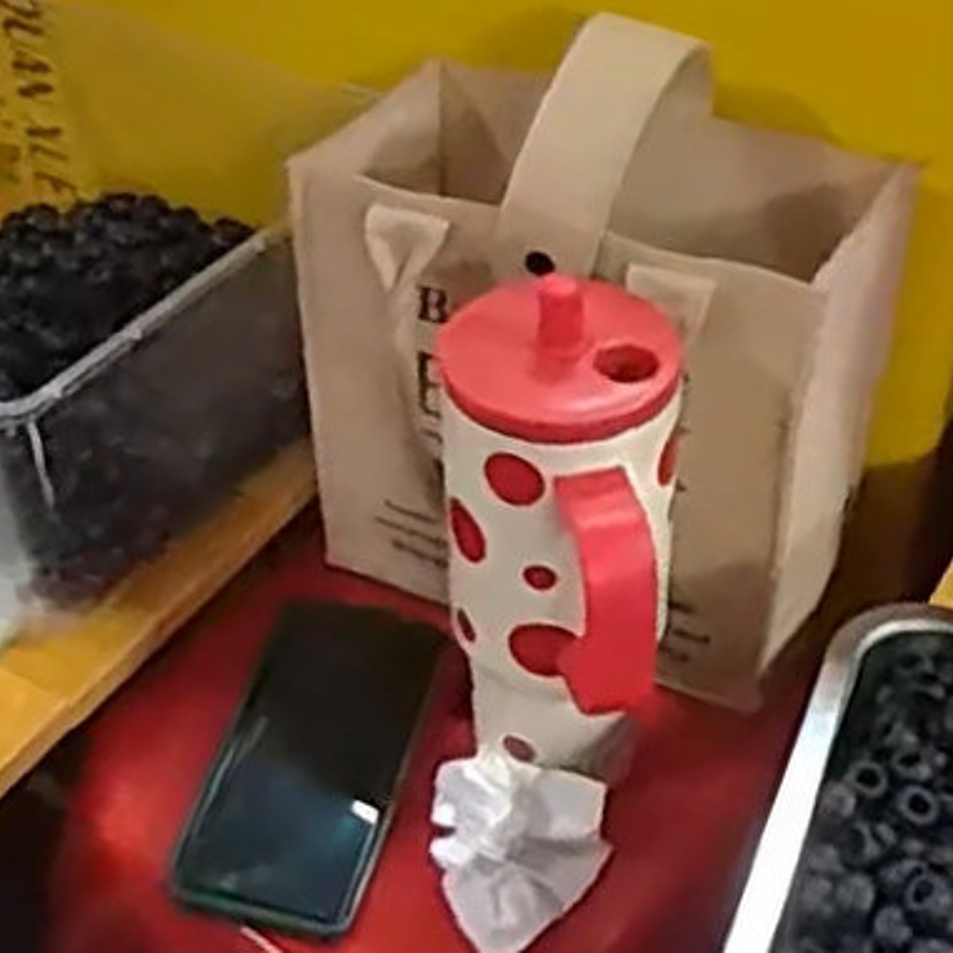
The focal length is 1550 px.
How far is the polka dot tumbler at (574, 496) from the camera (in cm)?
57.0
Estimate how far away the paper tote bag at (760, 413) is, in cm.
67.7
